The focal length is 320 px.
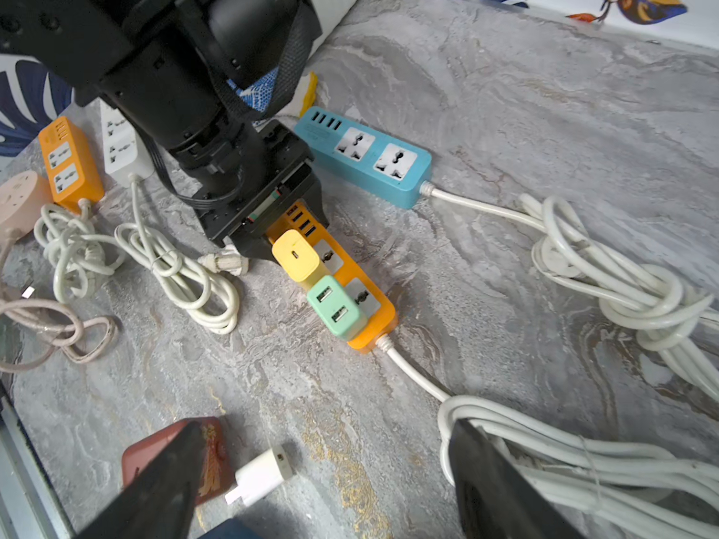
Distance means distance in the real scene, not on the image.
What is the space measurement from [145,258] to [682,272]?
0.501 meters

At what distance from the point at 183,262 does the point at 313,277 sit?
0.576 ft

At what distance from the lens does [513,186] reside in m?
0.333

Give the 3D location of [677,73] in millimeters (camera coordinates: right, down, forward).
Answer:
(327, -189, 357)

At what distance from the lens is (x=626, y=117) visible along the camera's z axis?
0.346 metres

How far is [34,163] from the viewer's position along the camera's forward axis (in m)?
0.452

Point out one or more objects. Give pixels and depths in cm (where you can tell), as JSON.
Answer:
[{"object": "yellow plug", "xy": [296, 255], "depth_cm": 25.2}, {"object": "green plug", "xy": [334, 307], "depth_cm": 24.0}, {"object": "orange power strip", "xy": [373, 332], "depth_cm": 26.7}, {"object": "coiled white cable", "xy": [579, 463]}]

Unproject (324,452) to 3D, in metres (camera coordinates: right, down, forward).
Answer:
(-0.030, 0.142, 0.271)

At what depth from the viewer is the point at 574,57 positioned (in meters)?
0.382

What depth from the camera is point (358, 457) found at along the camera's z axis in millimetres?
267

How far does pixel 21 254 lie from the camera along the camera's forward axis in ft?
1.277

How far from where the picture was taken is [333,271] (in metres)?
0.280

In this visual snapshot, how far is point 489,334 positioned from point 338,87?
1.092 feet

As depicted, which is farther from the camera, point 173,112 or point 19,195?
point 19,195

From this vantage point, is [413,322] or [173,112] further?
[413,322]

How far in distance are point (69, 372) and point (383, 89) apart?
0.474m

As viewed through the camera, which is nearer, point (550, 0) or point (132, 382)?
point (132, 382)

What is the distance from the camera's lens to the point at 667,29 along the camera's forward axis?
38.0 centimetres
